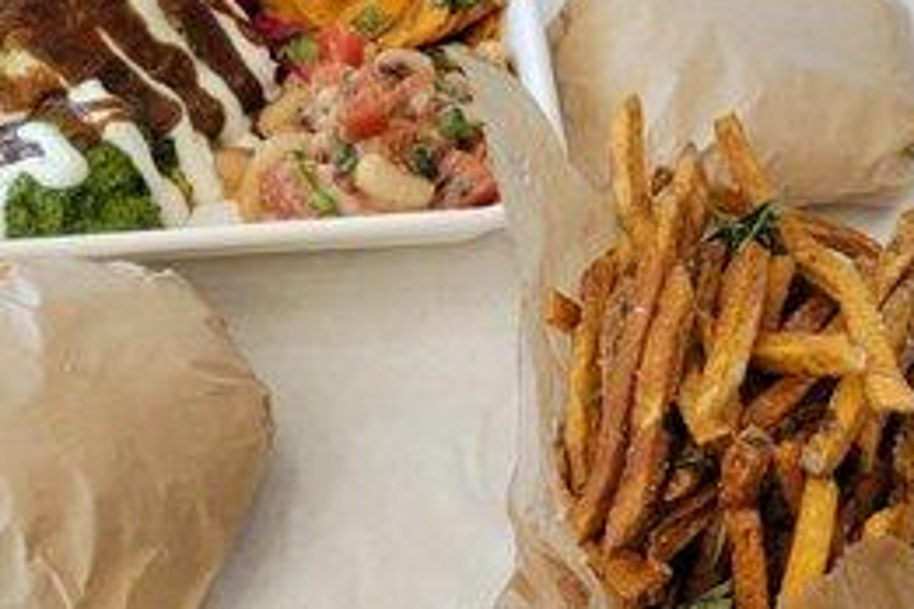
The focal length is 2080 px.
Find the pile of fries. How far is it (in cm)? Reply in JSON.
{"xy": [737, 495], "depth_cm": 47.2}
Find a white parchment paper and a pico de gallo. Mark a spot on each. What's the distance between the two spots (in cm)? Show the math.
White parchment paper: at (327, 491), depth ≈ 56.4 cm
Pico de gallo: at (365, 138), depth ≈ 62.0 cm
Difference across the image ≈ 10.2 cm
Depth difference = 62.0 - 56.4 = 5.6 cm
Distance = √(difference across the image² + depth difference²) = √(10.2² + 5.6²) = 11.6 cm
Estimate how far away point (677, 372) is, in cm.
48.5
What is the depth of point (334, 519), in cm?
55.8
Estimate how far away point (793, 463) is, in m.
0.475
